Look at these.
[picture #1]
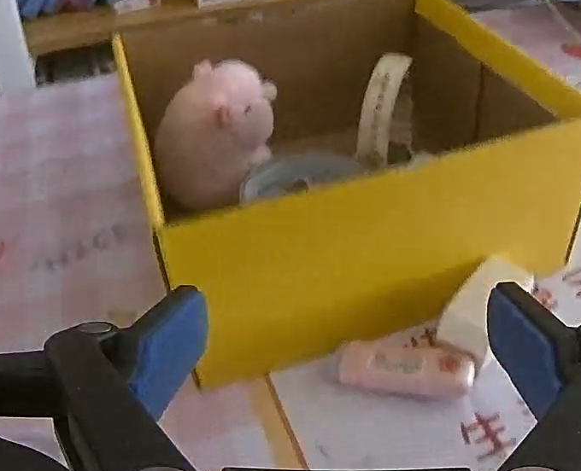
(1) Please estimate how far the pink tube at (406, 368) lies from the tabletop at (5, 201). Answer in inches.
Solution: 13.1 inches
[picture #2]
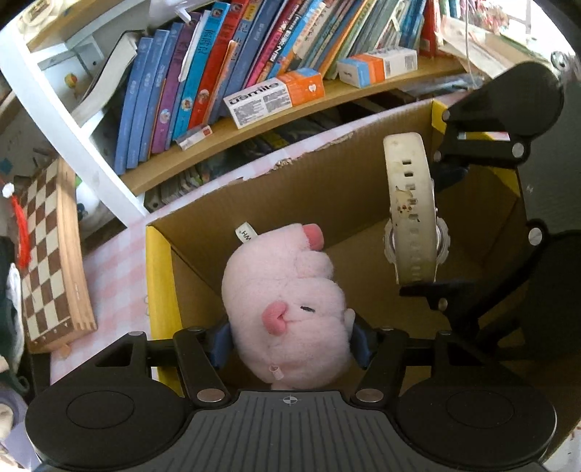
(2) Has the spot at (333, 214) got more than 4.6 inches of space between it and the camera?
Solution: Yes
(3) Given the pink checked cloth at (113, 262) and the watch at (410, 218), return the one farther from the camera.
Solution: The pink checked cloth
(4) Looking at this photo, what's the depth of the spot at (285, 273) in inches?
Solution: 5.2 inches
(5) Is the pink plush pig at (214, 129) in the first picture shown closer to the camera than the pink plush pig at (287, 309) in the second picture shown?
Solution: No
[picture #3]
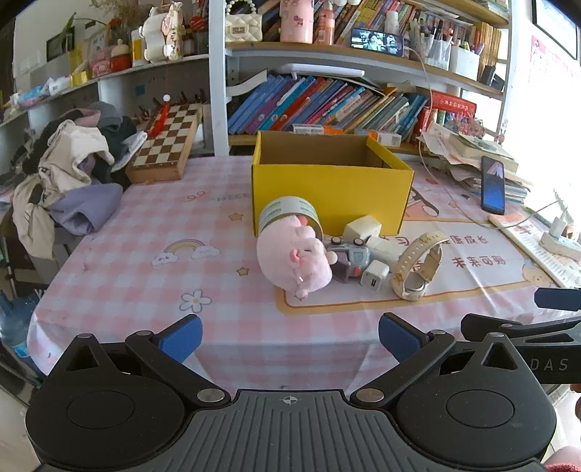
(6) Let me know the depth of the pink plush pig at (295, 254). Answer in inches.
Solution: 10.4 inches
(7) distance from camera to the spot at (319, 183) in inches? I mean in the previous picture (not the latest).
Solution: 7.5 inches
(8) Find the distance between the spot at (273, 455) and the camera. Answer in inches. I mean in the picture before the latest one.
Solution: 1.6 inches
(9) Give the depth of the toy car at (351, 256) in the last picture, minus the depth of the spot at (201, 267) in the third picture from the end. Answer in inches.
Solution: 2.2 inches
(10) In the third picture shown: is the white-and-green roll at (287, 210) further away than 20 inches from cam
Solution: No
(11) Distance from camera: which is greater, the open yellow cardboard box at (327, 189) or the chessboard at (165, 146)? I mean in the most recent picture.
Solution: The chessboard
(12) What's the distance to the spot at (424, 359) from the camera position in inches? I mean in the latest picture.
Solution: 2.9 inches
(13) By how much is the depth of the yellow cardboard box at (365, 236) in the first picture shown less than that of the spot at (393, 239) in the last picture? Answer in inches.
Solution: 5.3 inches
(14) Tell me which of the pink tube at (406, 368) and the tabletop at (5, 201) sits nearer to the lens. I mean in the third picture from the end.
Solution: The pink tube
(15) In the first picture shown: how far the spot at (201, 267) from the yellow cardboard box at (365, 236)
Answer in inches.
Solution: 3.1 inches
